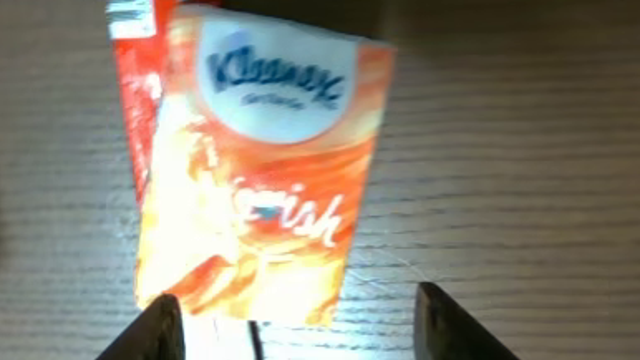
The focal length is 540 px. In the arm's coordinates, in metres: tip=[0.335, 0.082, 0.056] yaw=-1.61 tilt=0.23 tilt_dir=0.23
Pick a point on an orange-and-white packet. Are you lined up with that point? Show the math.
Orange-and-white packet: pixel (271, 113)
Spot straight below the gripper: (293, 268)
Offset right in the image ≈ -0.004 m
Offset up in the image ≈ 0.036 m
Image right, in the arm's axes = (cos(yaw), sin(yaw)) = (cos(-1.61), sin(-1.61)) = (-0.039, -0.999)
Image up, in the arm's axes = (-sin(yaw), cos(yaw)) = (0.999, -0.039)
Move = offset right * image right + offset up * image up = -0.004 * (-0.039, -0.999) + 0.036 * (0.999, -0.039) = (0.036, 0.003) m
New position = tip + move = (0.335, 0.082) + (0.036, 0.003) = (0.371, 0.085) m
Distance to move = sqrt(0.036^2 + 0.003^2) = 0.036 m
Lined up (within 0.02 m)? 0.036 >= 0.02, so no
